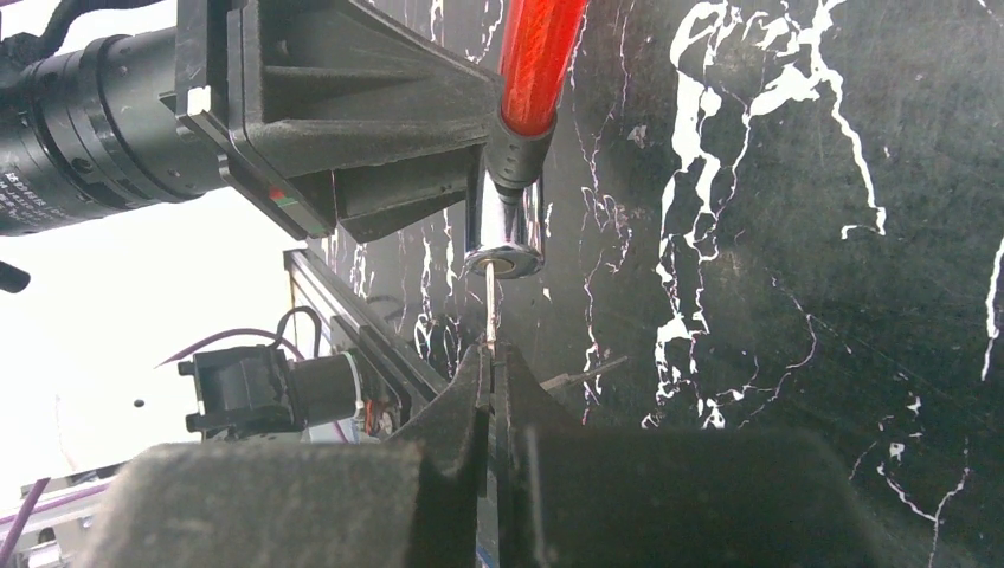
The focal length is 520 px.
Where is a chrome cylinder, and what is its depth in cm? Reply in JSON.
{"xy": [503, 213], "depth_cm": 15.1}
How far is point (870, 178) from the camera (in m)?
0.128
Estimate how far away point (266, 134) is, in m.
0.141
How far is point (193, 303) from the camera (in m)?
0.685
